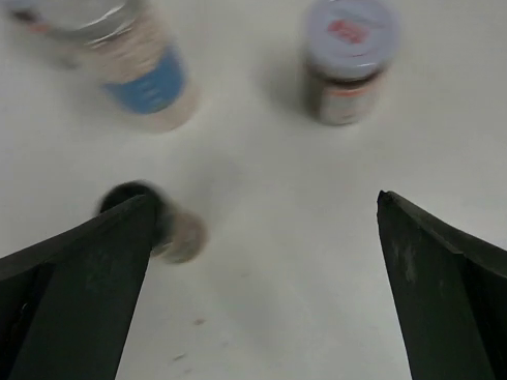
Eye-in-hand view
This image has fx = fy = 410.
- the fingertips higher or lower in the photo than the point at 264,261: higher
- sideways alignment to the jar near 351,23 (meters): right by 0.05
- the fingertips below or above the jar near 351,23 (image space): below
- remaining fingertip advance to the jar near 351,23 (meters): 0.15
